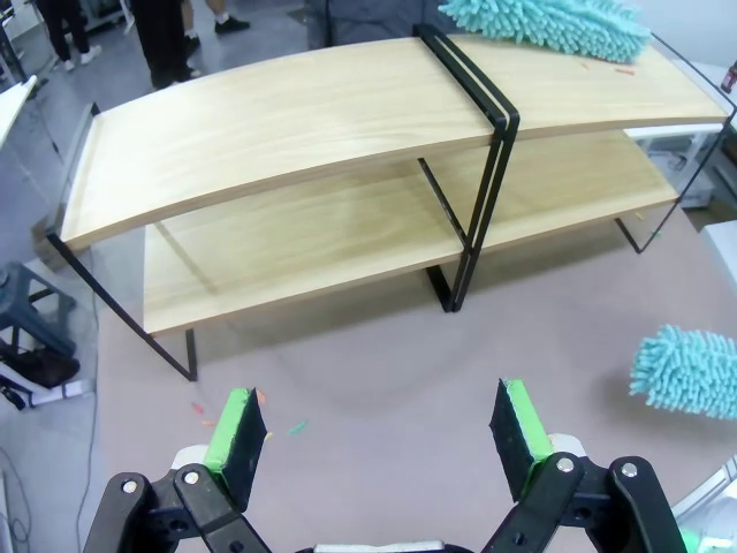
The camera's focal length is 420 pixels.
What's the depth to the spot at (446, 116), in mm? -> 352
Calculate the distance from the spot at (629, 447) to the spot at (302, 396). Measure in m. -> 0.49
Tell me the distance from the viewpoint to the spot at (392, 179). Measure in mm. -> 562
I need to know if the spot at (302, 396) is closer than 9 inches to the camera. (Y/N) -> N
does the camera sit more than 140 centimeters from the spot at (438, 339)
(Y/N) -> N
